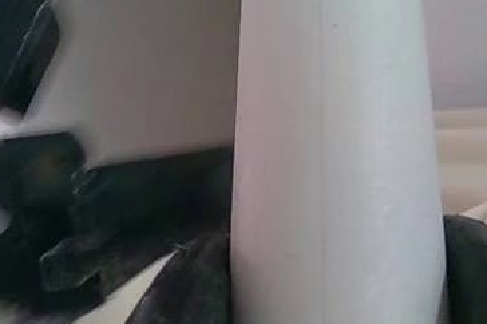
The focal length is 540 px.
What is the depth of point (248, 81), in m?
0.084
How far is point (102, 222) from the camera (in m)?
0.143
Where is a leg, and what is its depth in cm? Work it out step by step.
Location: (332, 151)
Opposite edges: (233, 206), (439, 206)
Span in the image = 439 - 233 = 206 px
Actual span ≈ 3.0 cm
Depth = focal length * actual span / span in the image = 540 * 3.0 / 206 = 7.9 cm
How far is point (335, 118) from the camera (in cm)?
7.6
